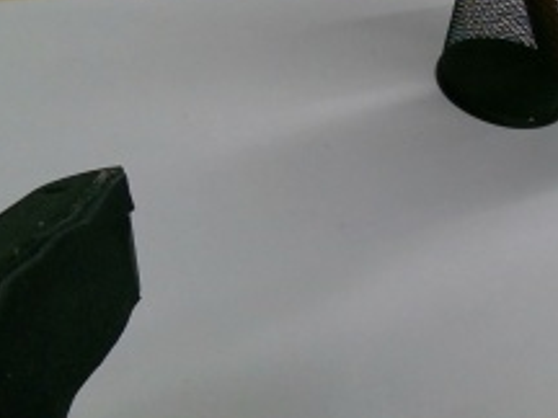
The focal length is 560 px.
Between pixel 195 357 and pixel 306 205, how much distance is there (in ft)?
0.277

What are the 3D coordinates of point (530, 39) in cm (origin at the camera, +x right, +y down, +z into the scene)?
(12.4, -8.4, 25.8)

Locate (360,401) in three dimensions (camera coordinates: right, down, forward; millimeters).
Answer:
(29, 68, 199)

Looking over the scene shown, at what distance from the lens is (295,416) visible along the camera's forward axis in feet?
0.643

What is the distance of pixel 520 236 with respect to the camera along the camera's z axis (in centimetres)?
24.6

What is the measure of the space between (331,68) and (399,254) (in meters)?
0.138

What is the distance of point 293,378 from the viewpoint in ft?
0.674

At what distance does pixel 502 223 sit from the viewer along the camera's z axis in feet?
0.826

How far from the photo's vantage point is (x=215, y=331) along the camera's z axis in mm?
218

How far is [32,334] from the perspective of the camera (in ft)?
0.233

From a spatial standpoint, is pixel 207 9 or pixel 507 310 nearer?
pixel 507 310

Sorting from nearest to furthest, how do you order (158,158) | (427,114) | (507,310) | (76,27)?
1. (507,310)
2. (158,158)
3. (427,114)
4. (76,27)

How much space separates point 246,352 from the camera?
21.2 centimetres

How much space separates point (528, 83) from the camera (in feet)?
0.906

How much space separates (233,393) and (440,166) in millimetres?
149

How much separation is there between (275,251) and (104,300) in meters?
0.159

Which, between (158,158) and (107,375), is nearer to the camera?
(107,375)

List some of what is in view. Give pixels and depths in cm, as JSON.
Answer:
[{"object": "handle", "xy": [538, 1], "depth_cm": 24.2}]
